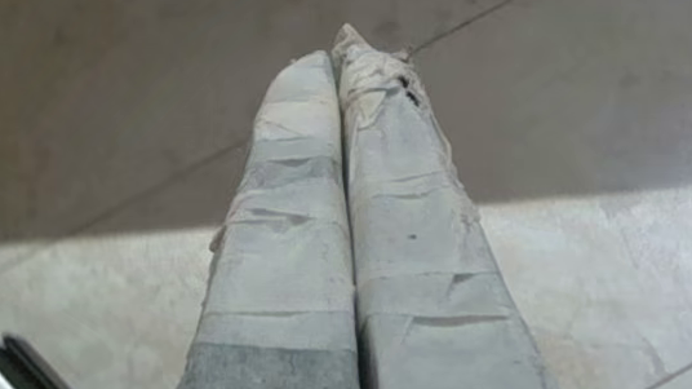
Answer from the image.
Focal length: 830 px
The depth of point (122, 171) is 74 centimeters.
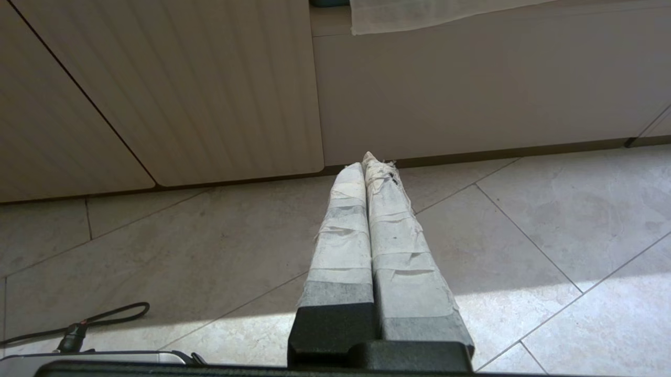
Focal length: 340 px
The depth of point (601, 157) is 93 centimeters.
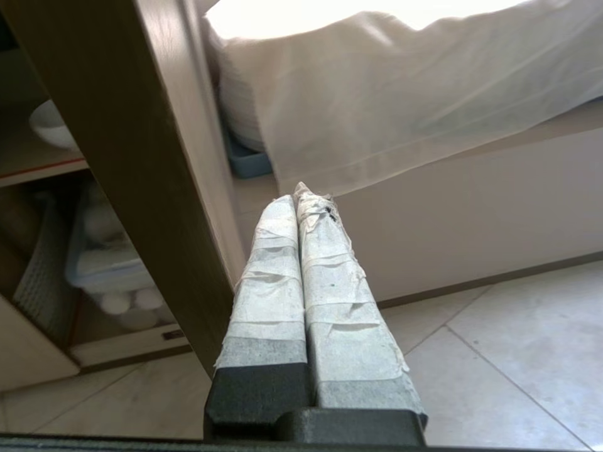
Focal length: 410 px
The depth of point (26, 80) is 74 centimeters.
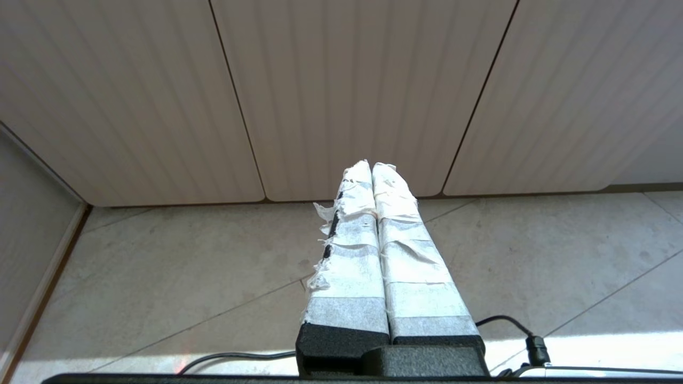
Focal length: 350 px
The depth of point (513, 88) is 61 centimeters.
